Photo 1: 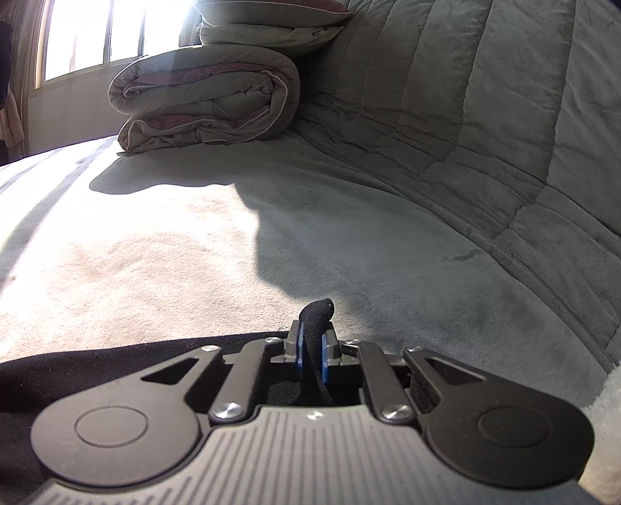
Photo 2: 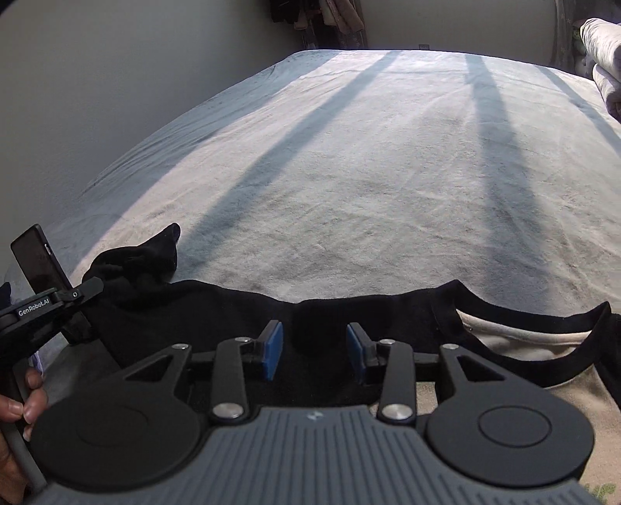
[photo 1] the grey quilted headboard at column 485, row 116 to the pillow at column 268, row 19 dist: 0.632 meters
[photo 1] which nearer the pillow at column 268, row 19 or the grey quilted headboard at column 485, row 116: the grey quilted headboard
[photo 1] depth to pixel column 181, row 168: 0.456 meters
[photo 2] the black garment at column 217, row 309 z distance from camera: 0.244 meters
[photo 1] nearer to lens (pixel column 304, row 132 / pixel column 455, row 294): pixel column 455, row 294
